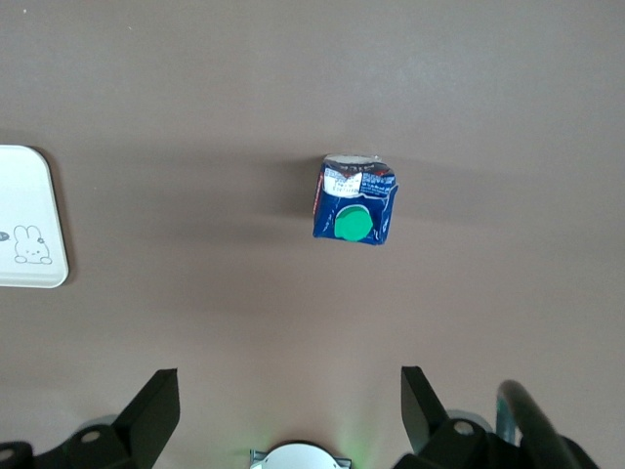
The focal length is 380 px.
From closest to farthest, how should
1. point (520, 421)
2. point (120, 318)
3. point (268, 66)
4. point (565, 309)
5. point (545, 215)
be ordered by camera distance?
1. point (520, 421)
2. point (268, 66)
3. point (545, 215)
4. point (565, 309)
5. point (120, 318)

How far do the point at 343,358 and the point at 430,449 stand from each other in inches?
21.52

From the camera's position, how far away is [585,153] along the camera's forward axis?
498 millimetres

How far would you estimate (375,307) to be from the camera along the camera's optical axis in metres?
0.588

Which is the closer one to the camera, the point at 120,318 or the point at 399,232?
the point at 399,232

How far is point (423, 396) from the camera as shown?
12.4cm

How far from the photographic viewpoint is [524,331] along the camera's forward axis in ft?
1.934

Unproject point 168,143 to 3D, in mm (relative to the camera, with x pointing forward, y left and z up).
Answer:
(522, 203, 129)

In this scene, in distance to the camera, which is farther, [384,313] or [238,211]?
[384,313]

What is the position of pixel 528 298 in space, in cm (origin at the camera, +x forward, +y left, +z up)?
(57.1, -32.5, -9.5)

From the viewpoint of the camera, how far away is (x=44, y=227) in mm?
567

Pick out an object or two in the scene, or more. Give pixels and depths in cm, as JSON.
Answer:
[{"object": "milk", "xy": [354, 201], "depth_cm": 33.9}]

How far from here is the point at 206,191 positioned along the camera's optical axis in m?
0.543

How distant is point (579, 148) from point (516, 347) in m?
0.313

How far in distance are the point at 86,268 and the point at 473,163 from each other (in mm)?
599

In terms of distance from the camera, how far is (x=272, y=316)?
1.977 ft

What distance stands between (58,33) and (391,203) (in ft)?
1.577

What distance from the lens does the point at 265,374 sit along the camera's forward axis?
64.0 centimetres
